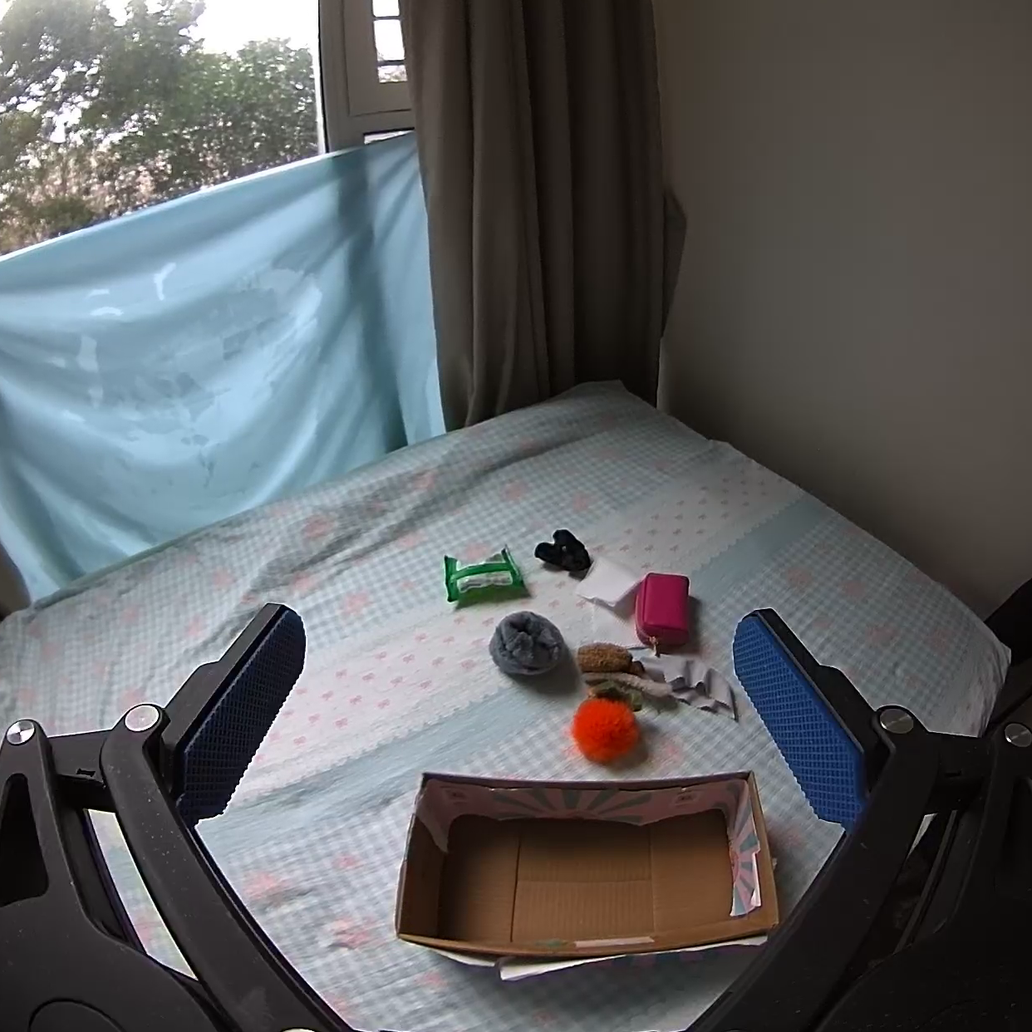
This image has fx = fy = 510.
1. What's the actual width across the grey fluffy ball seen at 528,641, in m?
0.089m or so.
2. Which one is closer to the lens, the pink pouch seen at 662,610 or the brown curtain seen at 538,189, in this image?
That would be the pink pouch.
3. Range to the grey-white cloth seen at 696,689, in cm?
The grey-white cloth seen at 696,689 sits about 56.3cm away.
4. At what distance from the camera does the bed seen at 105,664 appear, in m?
Looks like 0.567m.
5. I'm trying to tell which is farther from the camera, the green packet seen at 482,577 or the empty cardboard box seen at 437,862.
The green packet, by depth.
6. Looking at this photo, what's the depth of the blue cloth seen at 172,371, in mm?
The depth is 853mm.
